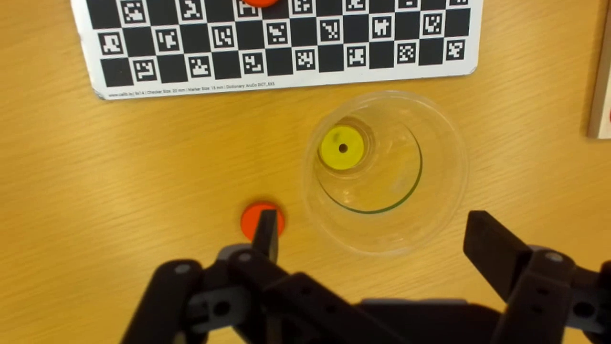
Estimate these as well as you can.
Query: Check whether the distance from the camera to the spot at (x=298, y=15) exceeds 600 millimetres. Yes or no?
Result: no
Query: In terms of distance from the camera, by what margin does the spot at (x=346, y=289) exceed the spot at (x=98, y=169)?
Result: 49 millimetres
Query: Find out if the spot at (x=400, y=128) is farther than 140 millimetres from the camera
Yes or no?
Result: yes
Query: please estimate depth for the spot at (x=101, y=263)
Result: 305 millimetres
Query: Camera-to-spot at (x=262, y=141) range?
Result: 291 millimetres
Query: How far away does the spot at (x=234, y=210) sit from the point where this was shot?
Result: 304 millimetres
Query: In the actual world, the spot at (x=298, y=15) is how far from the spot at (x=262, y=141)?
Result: 100 millimetres
